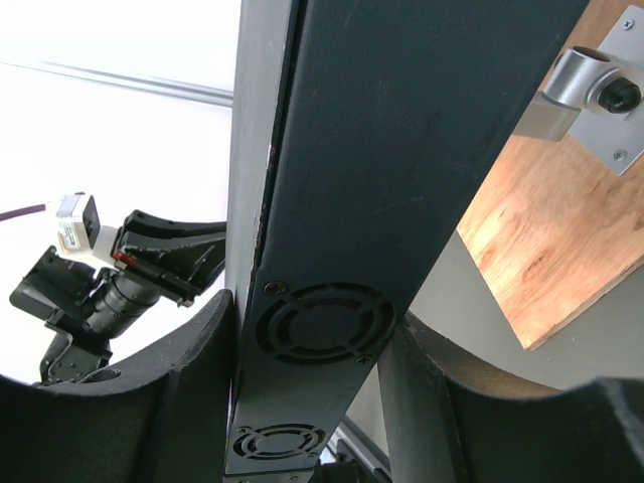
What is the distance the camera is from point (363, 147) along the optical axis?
0.222 feet

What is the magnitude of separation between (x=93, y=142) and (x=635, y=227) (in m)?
0.965

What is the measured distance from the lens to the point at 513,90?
0.064 m

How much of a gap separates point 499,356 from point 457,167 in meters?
0.418

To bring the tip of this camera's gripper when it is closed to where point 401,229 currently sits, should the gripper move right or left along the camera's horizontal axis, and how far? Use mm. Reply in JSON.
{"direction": "right", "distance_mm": 20}

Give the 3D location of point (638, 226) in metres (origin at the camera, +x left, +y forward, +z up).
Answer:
(-0.241, 0.297, 0.014)

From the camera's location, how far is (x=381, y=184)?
0.074 meters

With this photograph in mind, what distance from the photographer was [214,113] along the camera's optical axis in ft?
3.113

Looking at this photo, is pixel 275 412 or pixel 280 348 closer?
pixel 280 348

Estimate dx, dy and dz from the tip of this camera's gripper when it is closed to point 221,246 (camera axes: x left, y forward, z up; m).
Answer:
(0.102, 0.267, 0.019)

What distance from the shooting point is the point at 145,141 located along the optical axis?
2.958ft

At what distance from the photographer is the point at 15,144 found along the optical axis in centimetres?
82.7

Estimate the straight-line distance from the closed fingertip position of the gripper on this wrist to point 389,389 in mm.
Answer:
52

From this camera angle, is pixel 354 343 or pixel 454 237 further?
pixel 454 237

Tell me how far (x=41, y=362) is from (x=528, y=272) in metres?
0.529

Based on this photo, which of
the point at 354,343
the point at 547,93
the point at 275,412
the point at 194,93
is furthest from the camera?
the point at 194,93

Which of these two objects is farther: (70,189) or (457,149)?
(70,189)

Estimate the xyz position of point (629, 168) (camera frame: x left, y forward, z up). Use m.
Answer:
(-0.240, 0.304, 0.059)

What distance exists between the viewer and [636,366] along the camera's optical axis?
0.299m

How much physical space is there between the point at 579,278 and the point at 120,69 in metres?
0.954

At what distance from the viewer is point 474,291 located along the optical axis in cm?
47.5

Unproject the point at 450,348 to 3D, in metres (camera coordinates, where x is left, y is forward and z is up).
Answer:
(-0.030, 0.091, -0.024)

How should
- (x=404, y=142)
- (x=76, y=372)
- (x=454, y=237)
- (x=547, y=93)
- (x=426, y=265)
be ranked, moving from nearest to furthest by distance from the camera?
(x=404, y=142) < (x=426, y=265) < (x=547, y=93) < (x=76, y=372) < (x=454, y=237)

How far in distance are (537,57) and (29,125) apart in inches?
40.96

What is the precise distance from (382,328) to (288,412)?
5.4 centimetres

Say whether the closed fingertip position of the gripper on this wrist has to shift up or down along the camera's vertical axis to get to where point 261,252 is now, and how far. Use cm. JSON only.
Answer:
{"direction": "up", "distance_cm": 1.9}

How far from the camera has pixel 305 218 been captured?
7.7 cm
